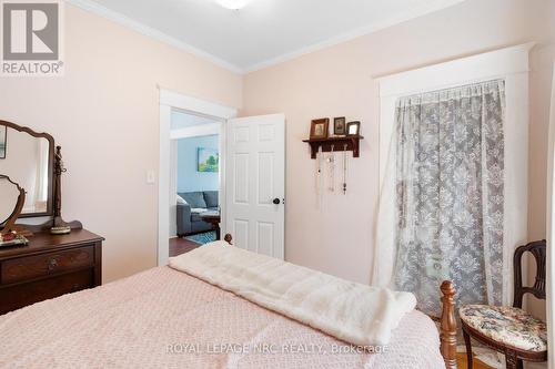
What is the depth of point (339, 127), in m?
2.781
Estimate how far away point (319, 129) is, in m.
2.917
